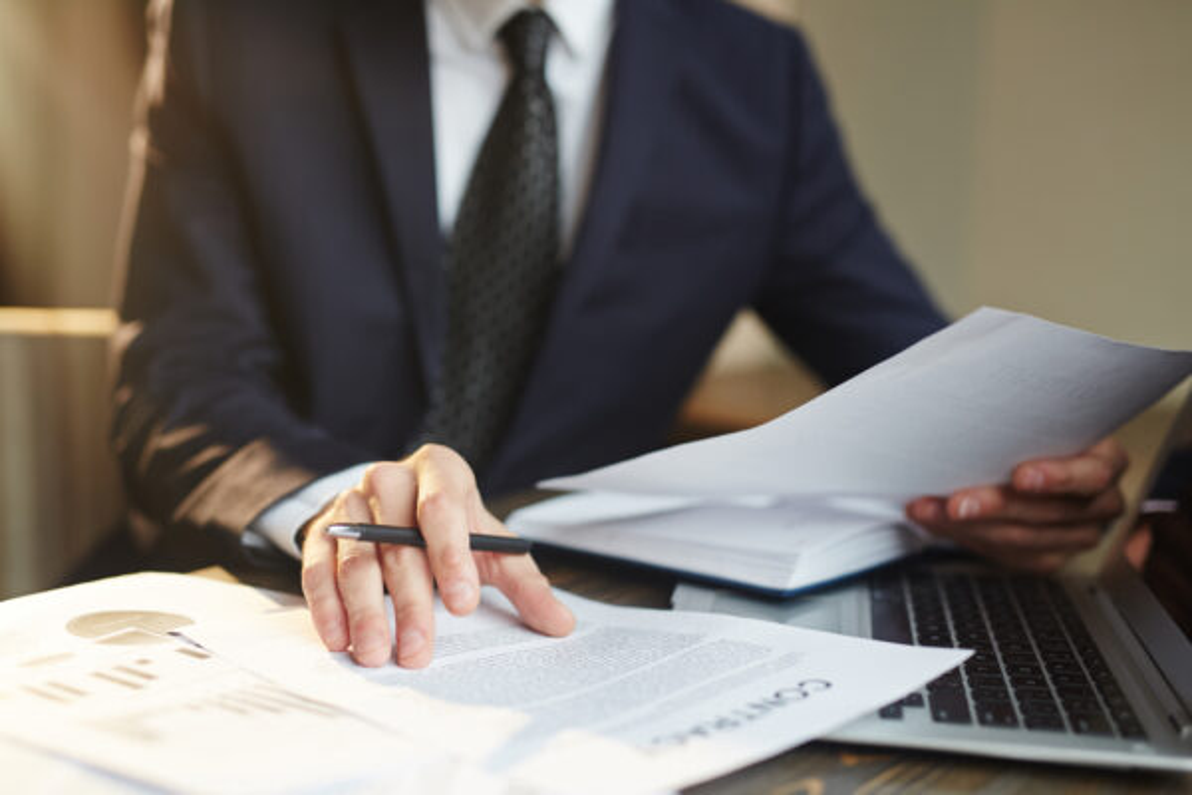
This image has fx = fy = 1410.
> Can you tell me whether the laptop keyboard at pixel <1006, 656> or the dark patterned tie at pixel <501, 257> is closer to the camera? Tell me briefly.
The laptop keyboard is the nearer one.
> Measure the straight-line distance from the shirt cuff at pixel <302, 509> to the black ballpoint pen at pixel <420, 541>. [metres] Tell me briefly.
Close to 0.16 metres.
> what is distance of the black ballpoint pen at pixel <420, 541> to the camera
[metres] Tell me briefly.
Approximately 0.84 metres.
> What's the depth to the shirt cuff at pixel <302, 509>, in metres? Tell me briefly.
Depth: 0.98 metres.
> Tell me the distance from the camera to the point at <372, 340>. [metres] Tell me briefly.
Roughly 1.40 metres from the viewpoint.
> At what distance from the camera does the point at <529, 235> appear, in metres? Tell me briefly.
It's 1.41 metres away.
